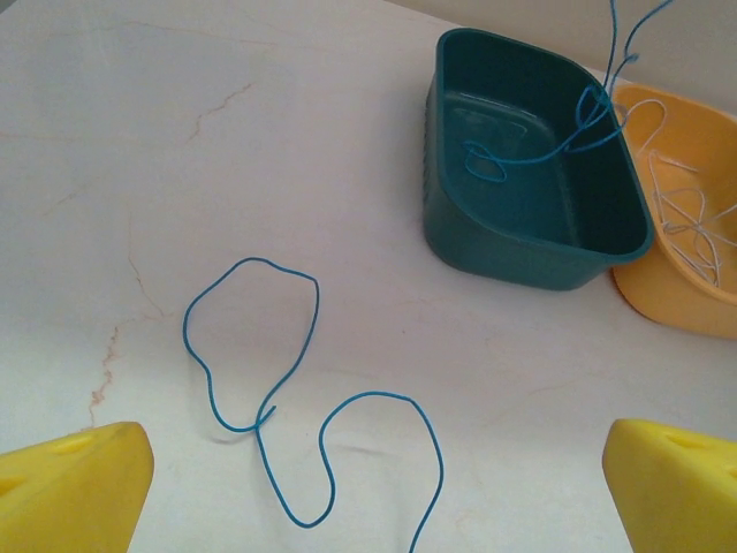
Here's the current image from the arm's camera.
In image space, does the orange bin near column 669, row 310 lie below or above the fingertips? above
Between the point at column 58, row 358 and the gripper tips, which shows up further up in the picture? the point at column 58, row 358
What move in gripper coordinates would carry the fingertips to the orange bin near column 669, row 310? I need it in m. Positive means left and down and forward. (-0.22, 0.10, 0.22)
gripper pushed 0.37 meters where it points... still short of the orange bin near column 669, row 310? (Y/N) N
